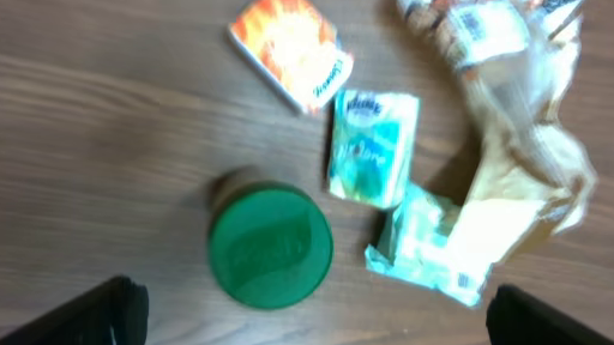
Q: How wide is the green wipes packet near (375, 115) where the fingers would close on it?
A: around 5.4 cm
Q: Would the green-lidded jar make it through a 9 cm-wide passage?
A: yes
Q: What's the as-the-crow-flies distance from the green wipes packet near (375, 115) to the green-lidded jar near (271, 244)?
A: around 10.8 cm
